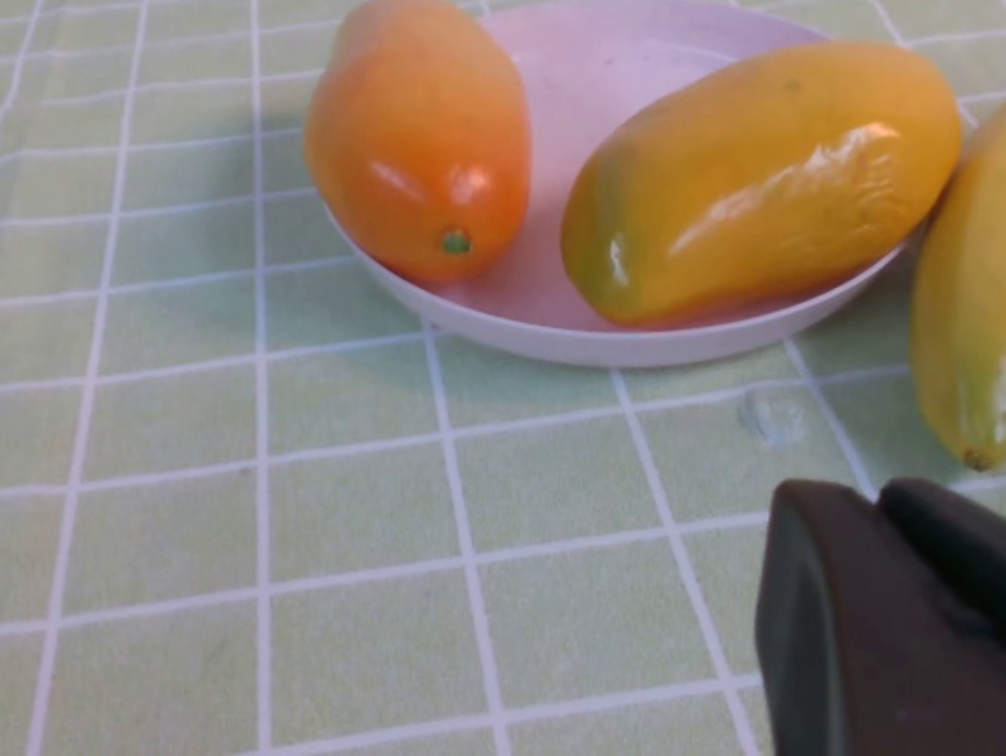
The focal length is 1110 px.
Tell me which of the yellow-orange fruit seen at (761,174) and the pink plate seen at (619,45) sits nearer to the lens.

The yellow-orange fruit.

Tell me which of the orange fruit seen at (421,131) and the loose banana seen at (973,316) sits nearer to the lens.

The loose banana.

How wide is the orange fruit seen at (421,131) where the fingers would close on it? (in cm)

~6.6 cm.

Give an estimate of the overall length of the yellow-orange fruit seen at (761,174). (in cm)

~10.4 cm.

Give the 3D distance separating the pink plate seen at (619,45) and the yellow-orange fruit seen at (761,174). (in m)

~0.150 m.

